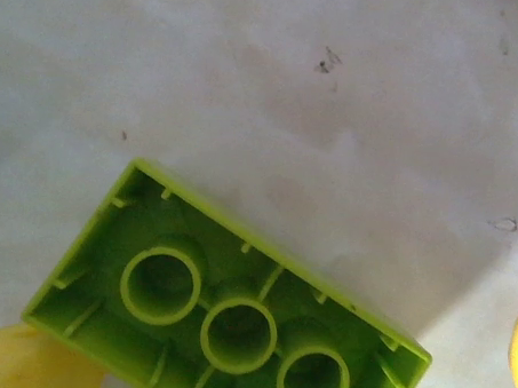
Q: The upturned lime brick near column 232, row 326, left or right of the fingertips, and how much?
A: 1.5 cm left.
